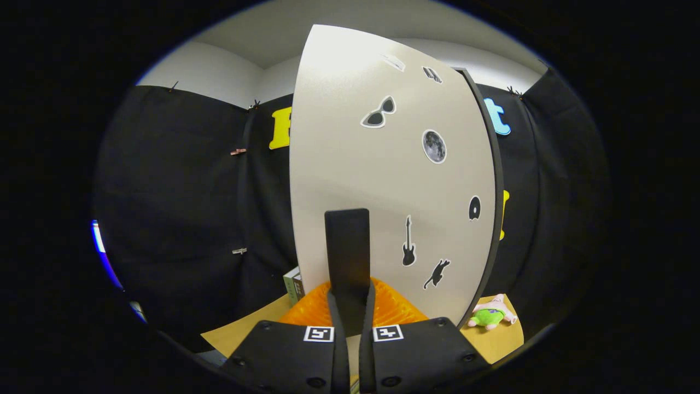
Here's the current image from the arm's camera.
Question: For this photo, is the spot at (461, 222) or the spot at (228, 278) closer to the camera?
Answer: The spot at (461, 222)

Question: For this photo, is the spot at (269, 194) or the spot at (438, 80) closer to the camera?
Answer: The spot at (438, 80)

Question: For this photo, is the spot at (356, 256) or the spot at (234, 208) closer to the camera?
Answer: The spot at (356, 256)

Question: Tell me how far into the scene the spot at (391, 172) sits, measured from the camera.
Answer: 13.6 cm

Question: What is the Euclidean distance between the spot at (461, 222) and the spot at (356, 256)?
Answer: 10.1 cm

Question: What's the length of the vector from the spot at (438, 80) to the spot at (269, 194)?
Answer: 99.2 cm

